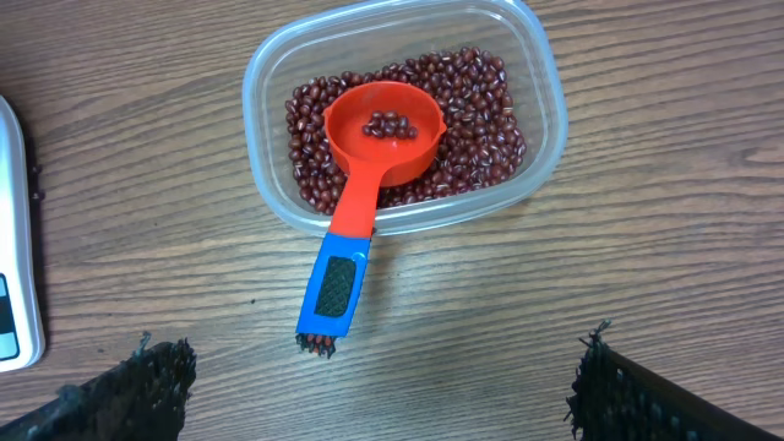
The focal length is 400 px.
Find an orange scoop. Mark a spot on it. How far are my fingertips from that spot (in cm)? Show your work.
Where the fingertips would meet: at (388, 364), depth ≈ 9.5 cm
Orange scoop: at (396, 169), depth ≈ 20.3 cm
Forward = object depth - fingertip depth = 20.3 - 9.5 = 10.8 cm
Right of the fingertips ≈ 0.4 cm
Down from the fingertips ≈ -6.0 cm
Total distance = √(forward² + right² + down²) = √(10.8² + 0.4² + (-6.0)²) = 12.4 cm
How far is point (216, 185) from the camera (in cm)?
27.5
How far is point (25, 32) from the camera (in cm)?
30.1
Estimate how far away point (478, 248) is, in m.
0.257
